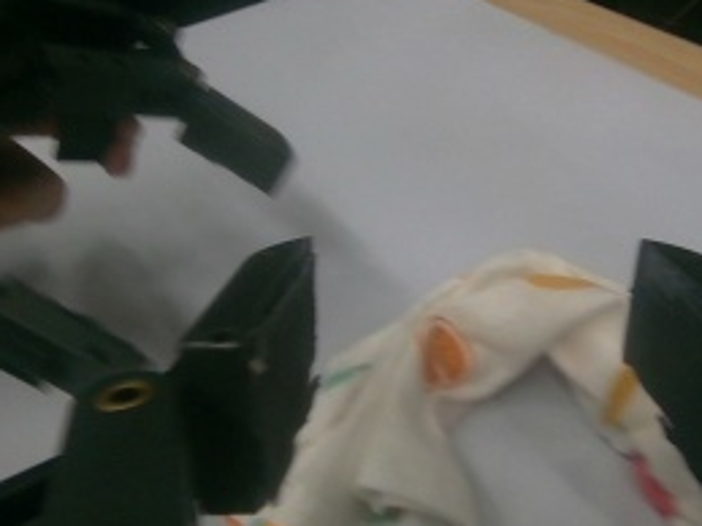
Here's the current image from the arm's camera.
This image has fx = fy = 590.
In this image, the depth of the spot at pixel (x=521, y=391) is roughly 22 centimetres.
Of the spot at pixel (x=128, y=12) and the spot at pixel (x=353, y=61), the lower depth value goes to the spot at pixel (x=128, y=12).
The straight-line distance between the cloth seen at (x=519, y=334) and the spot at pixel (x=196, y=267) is 16 centimetres.
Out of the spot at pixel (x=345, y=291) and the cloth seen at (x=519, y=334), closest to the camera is the cloth seen at (x=519, y=334).
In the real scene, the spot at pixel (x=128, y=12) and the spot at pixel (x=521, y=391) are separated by 20 centimetres, point to point.
